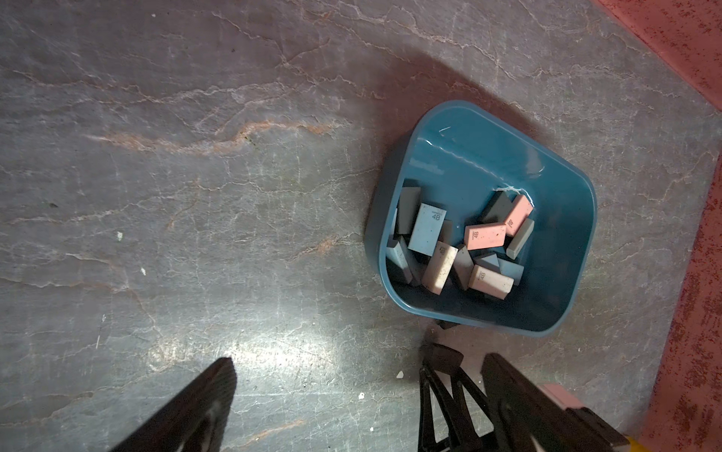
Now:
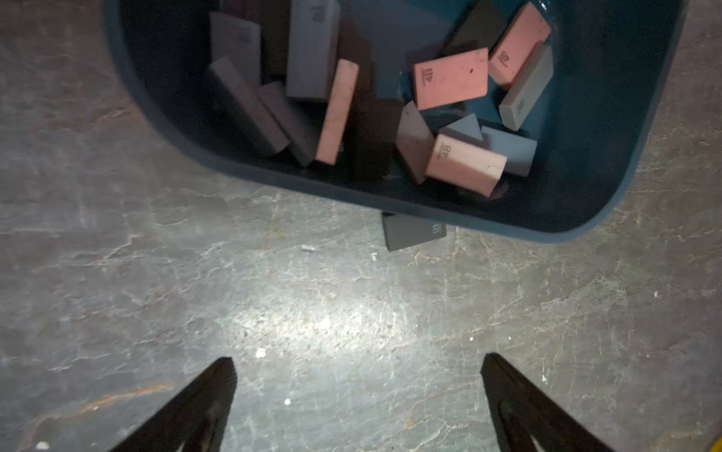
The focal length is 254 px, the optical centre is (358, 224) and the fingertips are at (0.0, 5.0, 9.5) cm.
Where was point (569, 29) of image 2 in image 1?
[542, 208]
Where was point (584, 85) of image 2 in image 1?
[548, 234]
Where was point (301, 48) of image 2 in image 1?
[423, 228]
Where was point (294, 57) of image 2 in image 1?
[417, 231]
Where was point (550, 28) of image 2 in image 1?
[532, 207]
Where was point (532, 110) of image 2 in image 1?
[522, 248]
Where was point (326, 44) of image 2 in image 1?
[438, 231]
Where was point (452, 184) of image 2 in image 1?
[482, 292]
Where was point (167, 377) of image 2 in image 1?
[304, 415]
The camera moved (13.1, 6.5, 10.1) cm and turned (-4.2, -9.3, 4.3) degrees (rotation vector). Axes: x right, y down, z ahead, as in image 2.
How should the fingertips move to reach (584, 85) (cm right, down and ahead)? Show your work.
Match in image 1: (548, 234)
Lens distortion: small, but non-square pixels can throw off triangulation
Depth by eye ≈ 16.5 cm
Right of the camera ≈ 14.8 cm
Down from the camera ≈ -8.5 cm
From the fingertips = (right, down, depth) − fingertips = (14.8, -8.5, 16.5) − (0.0, 5.0, 9.5) = (14.8, -13.5, 7.0) cm
Is that point where the fingertips would close? no
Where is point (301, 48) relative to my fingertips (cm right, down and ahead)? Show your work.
Match in image 1: (423, 228)
Lens distortion: small
Without the rotation = (423, 228) rotated by (4.2, 9.3, -4.3) degrees = (469, 202)
Disparity in x = 469 − 301 = 168 px
Pixels from centre = 469 − 358 = 111 px
Depth = (focal length × move right − pixels from centre × move ahead) ÷ disparity = (254 × 13.1 − 111 × 10.1) ÷ 168 = (3327.4 − 1121.1) ÷ 168 = 2206.3 ÷ 168 = 13.1 cm
Right of the camera ≈ -3.0 cm
Down from the camera ≈ -8.5 cm
From the fingertips = (right, down, depth) − fingertips = (-3.0, -8.5, 13.1) − (0.0, 5.0, 9.5) = (-3.0, -13.5, 3.6) cm
Is that point where the fingertips would close? no
